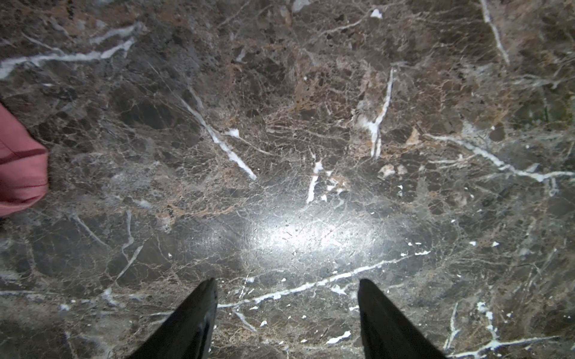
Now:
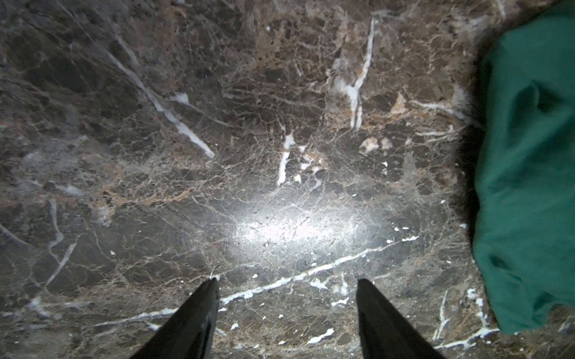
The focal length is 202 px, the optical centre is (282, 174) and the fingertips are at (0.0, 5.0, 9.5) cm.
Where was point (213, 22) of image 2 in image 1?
[262, 74]
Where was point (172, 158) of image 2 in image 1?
[223, 179]
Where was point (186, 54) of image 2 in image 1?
[240, 99]
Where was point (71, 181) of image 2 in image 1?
[144, 196]
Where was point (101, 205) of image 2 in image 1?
[165, 216]
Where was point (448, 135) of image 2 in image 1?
[458, 163]
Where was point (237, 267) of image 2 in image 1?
[268, 271]
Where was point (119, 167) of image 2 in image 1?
[181, 186]
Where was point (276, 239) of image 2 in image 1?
[303, 249]
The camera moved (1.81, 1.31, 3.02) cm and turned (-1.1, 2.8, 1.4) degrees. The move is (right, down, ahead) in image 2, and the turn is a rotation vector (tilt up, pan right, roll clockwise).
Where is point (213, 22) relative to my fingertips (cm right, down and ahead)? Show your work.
Same point in image 1: (262, 74)
Lens distortion: small
Without the rotation = (262, 74) rotated by (1.1, -2.8, -1.4) degrees = (249, 69)
Shift in y = 69 - 22 = 47 px
Pixels from centre = 69 - 174 = -105 px
Depth = (focal length × move down - pixels from centre × move ahead) / shift = (202 × 1.31 - (-105) × 3.02) / 47 = (264.62 - (-317.1)) / 47 = 581.72 / 47 = 12.4 cm
Right of the camera ≈ -4.3 cm
Down from the camera ≈ -8.8 cm
Offset = (right, down, depth) - fingertips = (-4.3, -8.8, 12.4) - (0.0, 5.0, 9.5) = (-4.3, -13.8, 2.9) cm
If I closed now, would that point be between the fingertips? no
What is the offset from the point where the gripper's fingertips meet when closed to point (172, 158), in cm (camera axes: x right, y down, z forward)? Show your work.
Same point in image 1: (223, 179)
Lens distortion: small
Without the rotation = (223, 179) rotated by (1.1, -2.8, -1.4) degrees = (212, 177)
Shift in x = 212 - 172 = 40 px
Pixels from centre = 212 - 282 = -70 px
Depth = (focal length × move right - pixels from centre × move ahead) / shift = (202 × 1.81 - (-70) × 3.02) / 40 = (365.62 - (-211.4)) / 40 = 577.02 / 40 = 14.4 cm
Right of the camera = (x - centre x) × depth / focal length = (172 - 282) × 14.4 / 202 = -7.8 cm
Down from the camera = (y - centre y) × depth / focal length = (158 - 174) × 14.4 / 202 = -1.1 cm
Offset = (right, down, depth) - fingertips = (-7.8, -1.1, 14.4) - (0.0, 5.0, 9.5) = (-7.8, -6.1, 4.9) cm
If I closed now, would that point be between the fingertips? no
